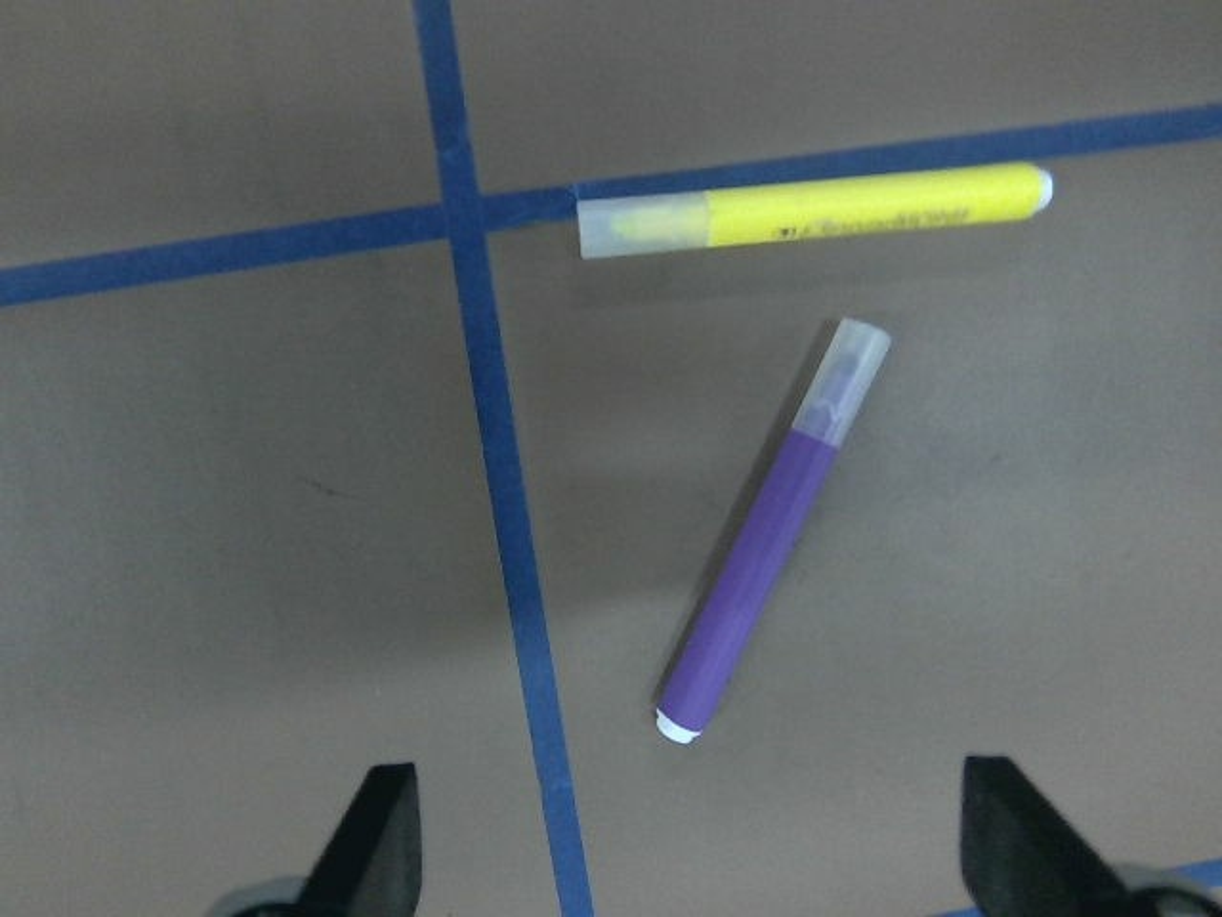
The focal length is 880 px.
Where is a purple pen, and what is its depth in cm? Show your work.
Pixel: (854, 354)
Opposite edges: (670, 738), (868, 325)
Span in the image = sqrt((868 - 670)**2 + (738 - 325)**2) = 458 px
Physical span ~ 12.5 cm
Depth = focal length * physical span / span in the image = 880 * 12.5 / 458 = 24.0 cm
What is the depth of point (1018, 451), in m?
0.242
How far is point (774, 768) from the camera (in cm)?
25.4
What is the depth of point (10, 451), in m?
0.222
